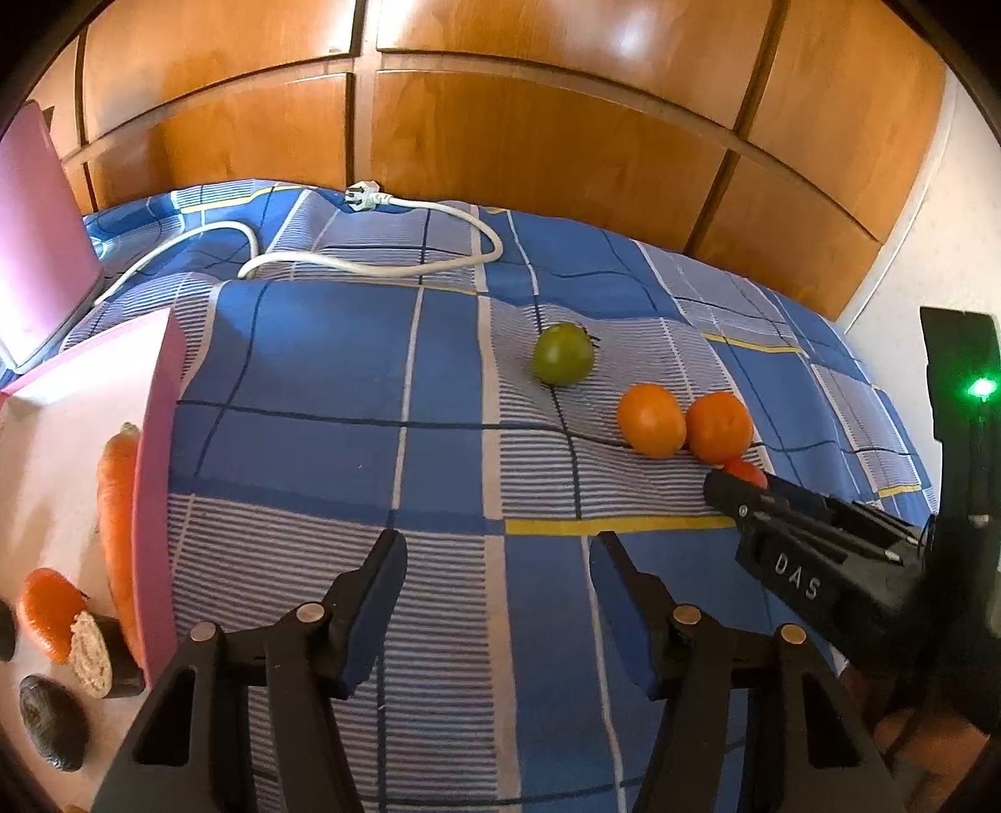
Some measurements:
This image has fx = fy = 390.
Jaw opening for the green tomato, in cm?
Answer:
About 3.1 centimetres across.
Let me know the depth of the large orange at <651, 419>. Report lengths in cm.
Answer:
Somewhere near 17.3 centimetres.
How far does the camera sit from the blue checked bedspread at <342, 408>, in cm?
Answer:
Somewhere near 17.2 centimetres.
